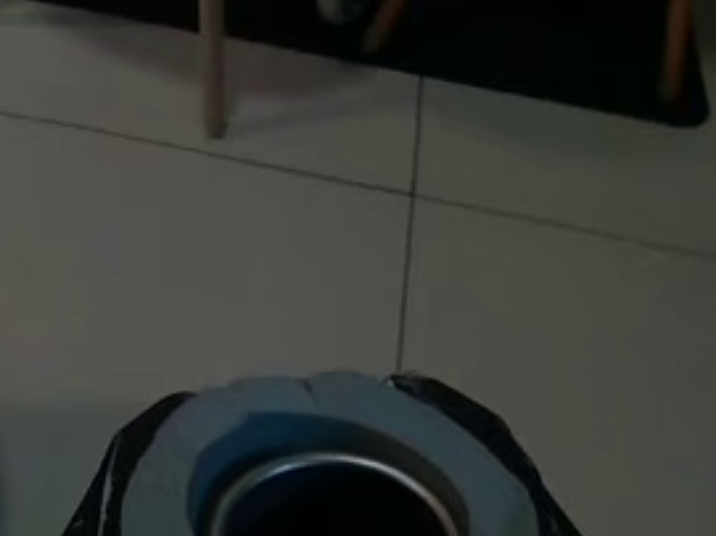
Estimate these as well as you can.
> So how far is the spot at <268, 180> from the spot at <284, 405> (millimeters)? Leave out the unit.
1060
> Which is closer: the spot at <268, 180>, the spot at <284, 405>?
spot at <284, 405>
> How far from the camera would you say the spot at <447, 204> is (millimeters)? Leave out the unit.
1154
> From where this photo was taken, how far away is the spot at <667, 75> (millimeters)? Leave out the unit.
1305
> Determine the distance from the spot at <392, 286> to the spot at <313, 439>. Report lengths in millimeters. Leave out the unit.
996
> Checking: how far is the spot at <313, 439> from my camera right now (millimeters)? Leave out the unit.
72
> Let me check the distance from the spot at <667, 75> to the spot at <447, 204>. Report lengths in millimeters. Leave out the unit.
341
> Quick one: depth of the spot at <165, 357> (millimeters)? Leave out the unit.
959
